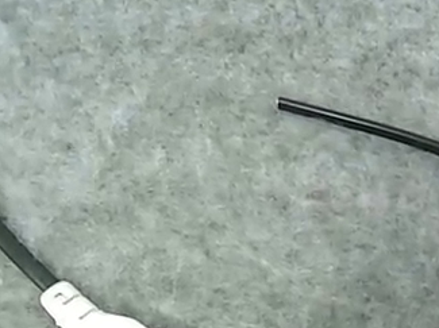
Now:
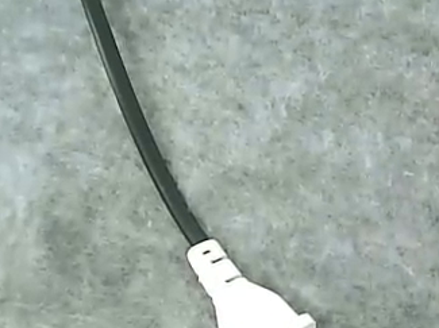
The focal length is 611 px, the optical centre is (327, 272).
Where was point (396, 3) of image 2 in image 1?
[203, 9]
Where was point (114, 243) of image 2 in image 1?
out of view
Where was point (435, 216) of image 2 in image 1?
[281, 204]
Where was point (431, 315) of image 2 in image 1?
[294, 299]
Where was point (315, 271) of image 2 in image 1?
[173, 286]
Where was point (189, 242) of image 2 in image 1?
[40, 289]
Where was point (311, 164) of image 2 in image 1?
[147, 185]
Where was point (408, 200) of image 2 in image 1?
[251, 195]
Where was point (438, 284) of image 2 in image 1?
[296, 268]
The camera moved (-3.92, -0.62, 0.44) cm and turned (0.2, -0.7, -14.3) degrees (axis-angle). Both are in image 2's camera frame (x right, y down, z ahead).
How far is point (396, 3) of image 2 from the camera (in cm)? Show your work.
Same point in image 1: (203, 9)
Lens distortion: small
Without the rotation = (203, 9) rotated by (-0.2, 0.7, 14.3) degrees = (279, -10)
Parallax in x = 279 − 396 = -117 px
Pixels from centre = 279 − 327 = -48 px
Depth = (focal length × move right − pixels from centre × move ahead) / parallax = (611 × (-3.92) − (-48) × 0.44) / (-117) = (-2395.12 − (-21.12)) / (-117) = -2374 / (-117) = 20.3 cm
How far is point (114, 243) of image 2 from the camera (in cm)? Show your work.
Same point in image 1: out of view, so can't triangulate
Depth by eye ≈ 17.1 cm
